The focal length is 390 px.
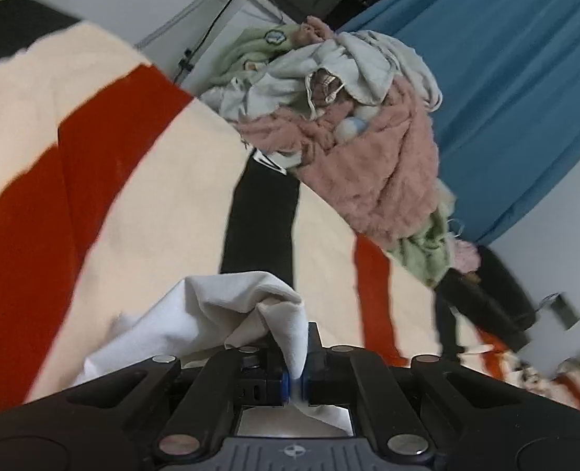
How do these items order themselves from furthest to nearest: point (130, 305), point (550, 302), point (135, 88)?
point (550, 302), point (135, 88), point (130, 305)

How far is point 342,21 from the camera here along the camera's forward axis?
1.562 m

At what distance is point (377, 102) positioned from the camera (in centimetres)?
112.9

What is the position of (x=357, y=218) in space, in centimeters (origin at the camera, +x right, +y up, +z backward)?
(20.7, 5.1, -117.7)

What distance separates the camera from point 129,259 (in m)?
0.272

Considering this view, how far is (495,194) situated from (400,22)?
1056mm

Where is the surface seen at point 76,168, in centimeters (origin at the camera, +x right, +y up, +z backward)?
(-17.5, 5.5, -28.1)

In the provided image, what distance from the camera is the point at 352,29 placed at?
55.33 inches

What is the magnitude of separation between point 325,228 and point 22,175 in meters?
0.419

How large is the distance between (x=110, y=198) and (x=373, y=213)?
3.299ft

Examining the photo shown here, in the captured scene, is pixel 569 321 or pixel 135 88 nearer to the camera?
pixel 135 88

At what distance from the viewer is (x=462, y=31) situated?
56.58 inches

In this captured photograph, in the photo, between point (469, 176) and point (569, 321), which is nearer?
point (569, 321)

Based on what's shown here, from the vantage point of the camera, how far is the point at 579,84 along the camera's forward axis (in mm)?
1553

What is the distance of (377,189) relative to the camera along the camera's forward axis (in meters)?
1.161

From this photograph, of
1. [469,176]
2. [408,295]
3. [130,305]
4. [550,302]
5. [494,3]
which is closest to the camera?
[130,305]

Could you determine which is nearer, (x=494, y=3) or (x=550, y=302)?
(x=494, y=3)

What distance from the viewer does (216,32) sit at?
46.79 inches

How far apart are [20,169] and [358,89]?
1066 mm

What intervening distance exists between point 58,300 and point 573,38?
227.8 centimetres

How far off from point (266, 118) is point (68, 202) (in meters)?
0.958

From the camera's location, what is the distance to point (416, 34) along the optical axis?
4.719 feet

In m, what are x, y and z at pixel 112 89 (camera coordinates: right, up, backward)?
(-0.203, 0.167, -0.390)
